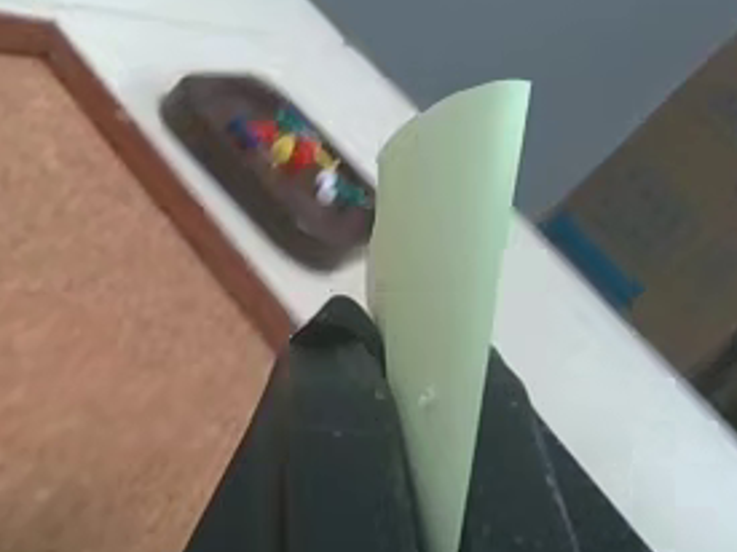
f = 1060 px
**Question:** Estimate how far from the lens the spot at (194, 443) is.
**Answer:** 22.7 centimeters

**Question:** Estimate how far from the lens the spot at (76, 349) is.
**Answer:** 22.0 centimeters

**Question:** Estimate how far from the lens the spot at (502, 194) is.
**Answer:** 7.9 centimeters

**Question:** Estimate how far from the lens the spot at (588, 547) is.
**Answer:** 6.7 centimeters

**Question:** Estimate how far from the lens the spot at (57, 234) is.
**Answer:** 24.6 centimeters

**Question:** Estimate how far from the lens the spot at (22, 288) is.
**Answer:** 22.2 centimeters

